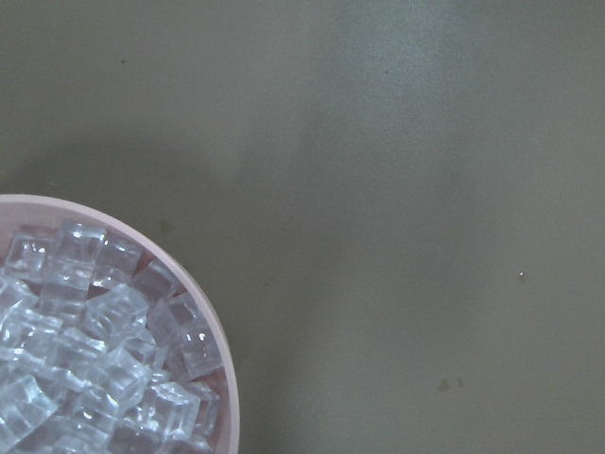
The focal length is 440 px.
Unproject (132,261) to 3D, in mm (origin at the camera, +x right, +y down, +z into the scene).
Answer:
(-94, 20, 241)

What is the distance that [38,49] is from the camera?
0.968ft

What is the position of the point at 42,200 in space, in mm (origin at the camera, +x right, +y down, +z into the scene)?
(-116, -11, 194)

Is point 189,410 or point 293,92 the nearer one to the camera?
point 189,410

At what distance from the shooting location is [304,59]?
11.61 inches

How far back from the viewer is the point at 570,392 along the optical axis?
28.6cm

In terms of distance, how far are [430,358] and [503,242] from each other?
0.297ft

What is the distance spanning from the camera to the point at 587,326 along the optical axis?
28.8 cm

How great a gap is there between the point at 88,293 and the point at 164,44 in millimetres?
171

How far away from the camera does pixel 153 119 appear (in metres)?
0.293

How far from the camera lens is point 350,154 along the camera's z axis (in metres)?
0.292

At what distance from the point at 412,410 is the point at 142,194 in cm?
22.7

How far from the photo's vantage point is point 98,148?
292mm

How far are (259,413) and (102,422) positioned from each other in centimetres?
9.9

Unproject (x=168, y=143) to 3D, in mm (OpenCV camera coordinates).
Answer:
(-90, -55, 292)

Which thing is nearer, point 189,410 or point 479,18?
point 189,410

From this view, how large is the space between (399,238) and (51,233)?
205 mm

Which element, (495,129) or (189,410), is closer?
(189,410)

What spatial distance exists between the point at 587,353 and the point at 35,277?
33.9 centimetres

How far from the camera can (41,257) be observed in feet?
0.762

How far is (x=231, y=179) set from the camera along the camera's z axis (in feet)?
0.955
